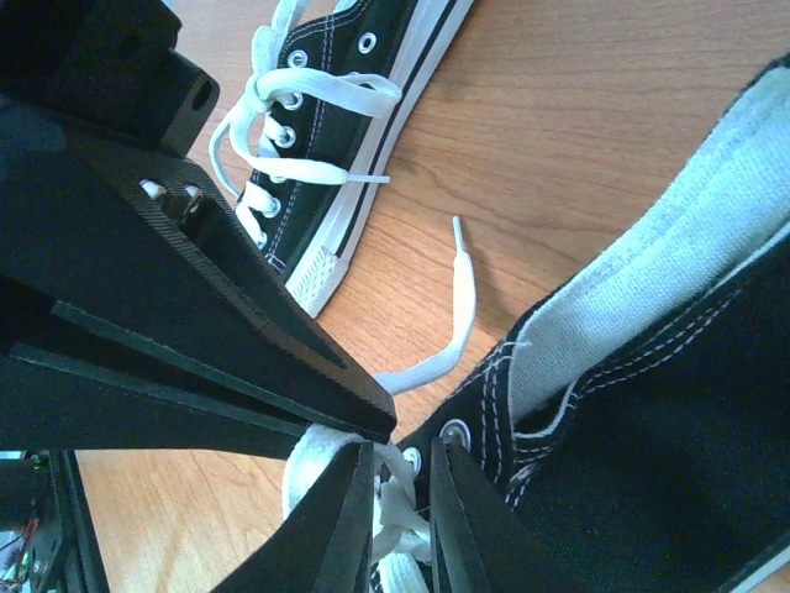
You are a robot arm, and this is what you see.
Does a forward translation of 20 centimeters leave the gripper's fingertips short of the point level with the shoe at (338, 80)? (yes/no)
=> no
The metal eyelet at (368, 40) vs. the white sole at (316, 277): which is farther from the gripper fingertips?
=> the metal eyelet
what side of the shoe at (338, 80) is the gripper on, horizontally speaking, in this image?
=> right
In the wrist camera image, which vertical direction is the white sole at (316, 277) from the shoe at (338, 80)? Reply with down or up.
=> down
